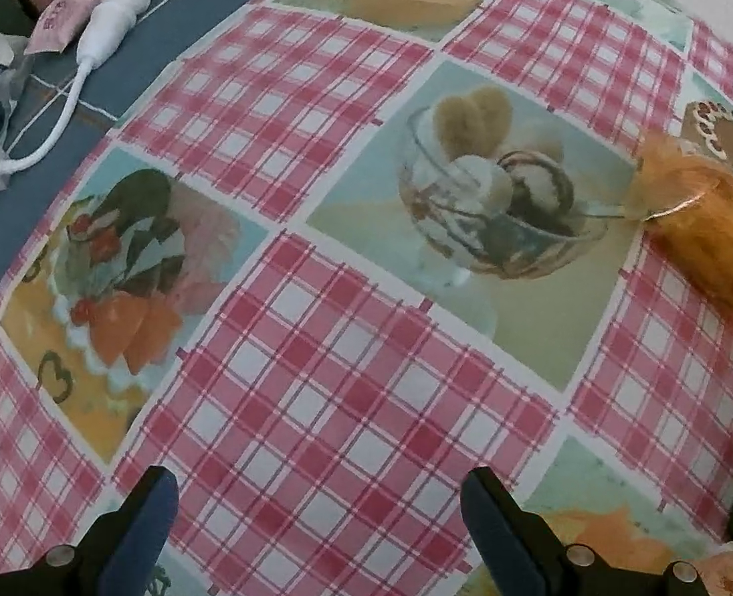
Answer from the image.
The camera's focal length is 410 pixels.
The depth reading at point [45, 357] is 143 mm.
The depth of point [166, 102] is 183 mm.
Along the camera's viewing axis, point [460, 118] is 164 mm out.
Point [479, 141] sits 159 mm from the camera.
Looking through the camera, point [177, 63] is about 194 mm away.
